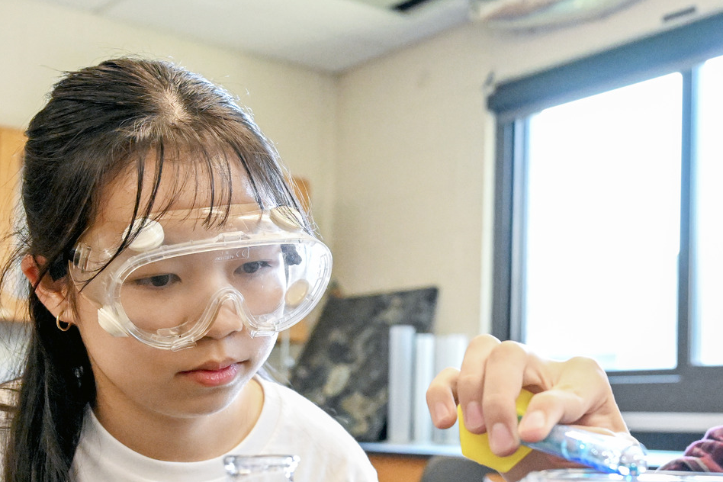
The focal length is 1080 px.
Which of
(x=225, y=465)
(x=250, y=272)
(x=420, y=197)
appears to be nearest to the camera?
(x=225, y=465)

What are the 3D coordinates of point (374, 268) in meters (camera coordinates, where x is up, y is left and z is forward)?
(-0.14, -0.07, 5.34)

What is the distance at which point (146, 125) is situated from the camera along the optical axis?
1281mm

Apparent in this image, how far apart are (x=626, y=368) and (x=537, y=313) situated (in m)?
0.66

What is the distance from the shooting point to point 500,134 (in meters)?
4.73

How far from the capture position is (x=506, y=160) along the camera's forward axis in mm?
4702

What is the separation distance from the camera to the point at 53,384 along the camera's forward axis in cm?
136

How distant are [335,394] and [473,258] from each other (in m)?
0.93

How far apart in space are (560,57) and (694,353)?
1350 mm

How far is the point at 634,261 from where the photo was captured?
413 centimetres

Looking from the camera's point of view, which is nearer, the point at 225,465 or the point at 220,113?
the point at 225,465

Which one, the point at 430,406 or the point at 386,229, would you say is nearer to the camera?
the point at 430,406

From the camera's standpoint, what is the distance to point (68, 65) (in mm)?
5039

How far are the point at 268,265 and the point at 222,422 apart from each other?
0.26m

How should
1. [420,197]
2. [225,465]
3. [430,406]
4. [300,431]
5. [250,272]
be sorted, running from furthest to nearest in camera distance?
[420,197] > [300,431] > [250,272] > [430,406] > [225,465]

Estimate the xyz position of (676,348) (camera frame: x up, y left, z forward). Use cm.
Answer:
(-38, -114, 379)

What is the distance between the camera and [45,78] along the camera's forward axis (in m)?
5.04

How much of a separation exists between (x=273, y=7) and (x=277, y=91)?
759 mm

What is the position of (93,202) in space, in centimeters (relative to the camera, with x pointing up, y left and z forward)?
(4, 29, 126)

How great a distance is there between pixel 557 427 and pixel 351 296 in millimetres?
4609

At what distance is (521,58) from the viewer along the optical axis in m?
4.57

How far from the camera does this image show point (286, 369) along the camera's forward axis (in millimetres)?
5158
